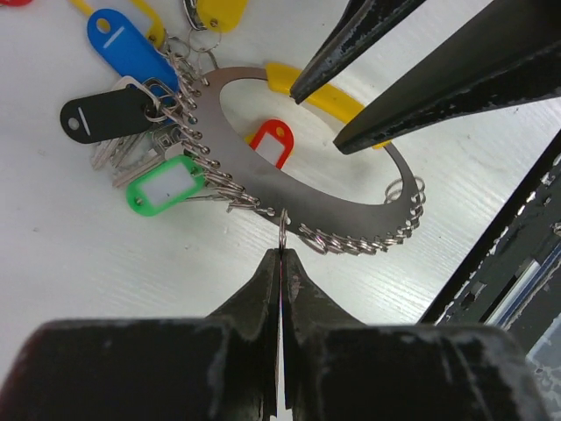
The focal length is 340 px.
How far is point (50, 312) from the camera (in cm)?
20.0
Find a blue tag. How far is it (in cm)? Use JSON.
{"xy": [116, 39], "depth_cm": 16.0}
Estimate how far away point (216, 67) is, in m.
0.180
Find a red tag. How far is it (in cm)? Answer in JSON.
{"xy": [273, 139], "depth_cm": 19.3}
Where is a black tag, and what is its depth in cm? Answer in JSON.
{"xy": [111, 114], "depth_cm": 17.0}
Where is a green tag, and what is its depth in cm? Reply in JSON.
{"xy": [176, 180], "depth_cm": 19.1}
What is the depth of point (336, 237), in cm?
15.8
